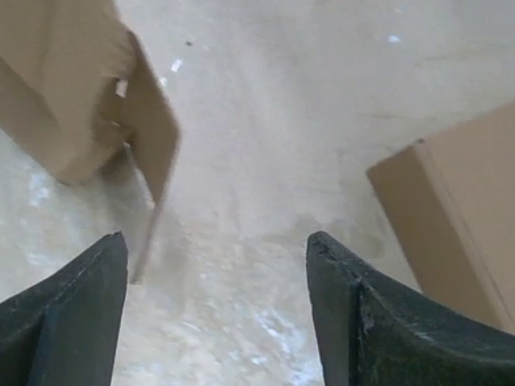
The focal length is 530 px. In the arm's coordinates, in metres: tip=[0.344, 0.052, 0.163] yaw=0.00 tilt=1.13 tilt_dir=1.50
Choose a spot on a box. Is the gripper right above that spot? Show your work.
Box: pixel (509, 204)
Where the gripper would land: (174, 279)
Gap right in the picture: about 0.171 m
Gap up in the picture: about 0.035 m
Picture right, in the arm's axes = (cos(yaw), sin(yaw)) = (cos(0.00), sin(0.00)) = (1.000, 0.000)
Picture up, in the arm's axes = (-sin(yaw), cos(yaw)) = (0.000, 1.000)
Move = gap right * picture right + gap up * picture up = 0.171 * (1.000, 0.000) + 0.035 * (0.000, 1.000) = (0.171, 0.035) m
New position = tip + move = (0.344, 0.052) + (0.171, 0.035) = (0.515, 0.087) m
Distance to move = sqrt(0.171^2 + 0.035^2) = 0.175 m
Lined up (within 0.02 m)? 0.175 >= 0.02, so no
